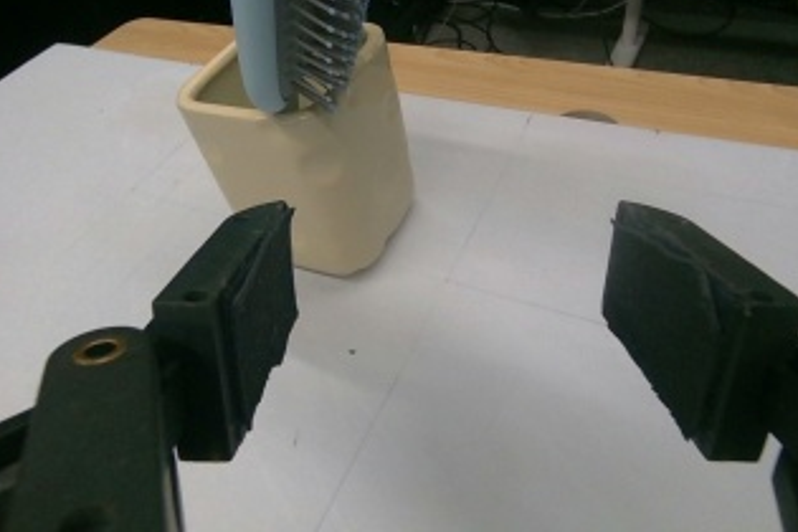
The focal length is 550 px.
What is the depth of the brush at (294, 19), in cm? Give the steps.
Actual size: about 4.3 cm
Edges: (234, 19), (366, 19)
Size in pixels = 366 - 234 = 132 px
Distance from the camera = focal length * actual size / size in pixels = 550 * 4.3 / 132 = 17.9 cm
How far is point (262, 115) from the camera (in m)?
0.223
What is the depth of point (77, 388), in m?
0.062
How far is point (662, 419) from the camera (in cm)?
22.2
